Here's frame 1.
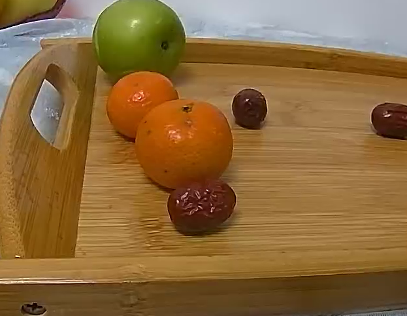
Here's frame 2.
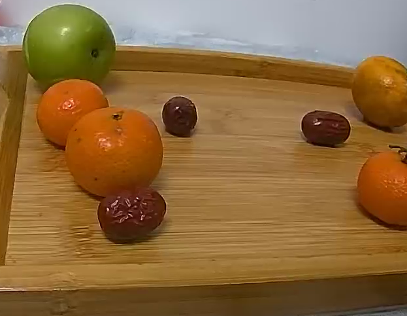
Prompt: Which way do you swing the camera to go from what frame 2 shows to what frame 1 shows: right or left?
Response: left

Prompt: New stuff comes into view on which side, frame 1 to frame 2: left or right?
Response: right

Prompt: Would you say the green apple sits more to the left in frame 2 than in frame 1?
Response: yes

